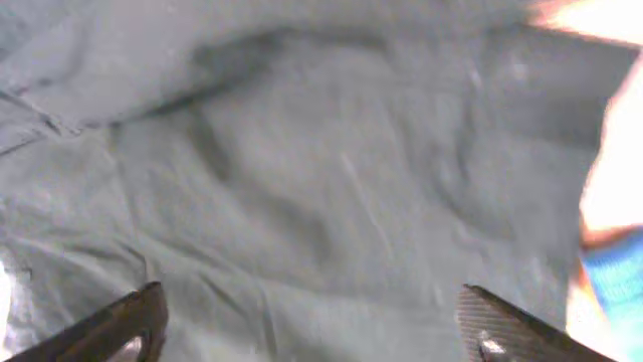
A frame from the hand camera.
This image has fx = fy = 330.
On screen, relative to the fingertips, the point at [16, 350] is lower.
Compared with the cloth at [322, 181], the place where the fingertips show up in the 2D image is lower.
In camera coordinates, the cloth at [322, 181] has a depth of 0.19 m.
